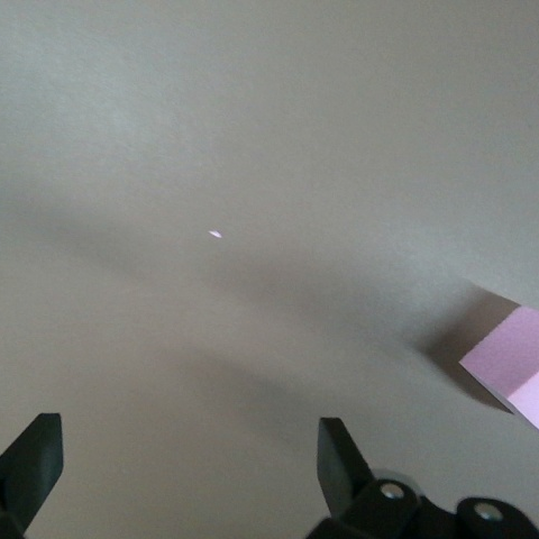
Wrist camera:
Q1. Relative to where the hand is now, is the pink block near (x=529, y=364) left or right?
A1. Right.

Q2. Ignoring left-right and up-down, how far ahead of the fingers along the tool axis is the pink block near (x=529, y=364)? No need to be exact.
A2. About 4 in.

